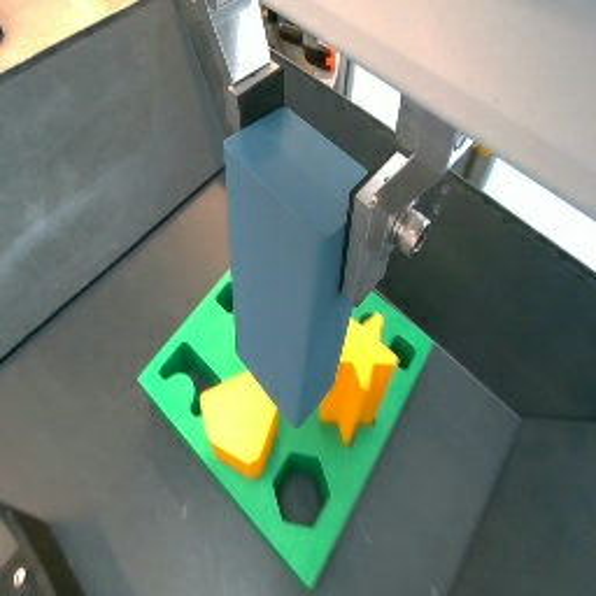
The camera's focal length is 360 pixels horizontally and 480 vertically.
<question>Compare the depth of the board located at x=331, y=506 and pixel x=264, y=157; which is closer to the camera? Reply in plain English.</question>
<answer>Comparing the board located at x=331, y=506 with pixel x=264, y=157, the nearer to the camera is pixel x=264, y=157.</answer>
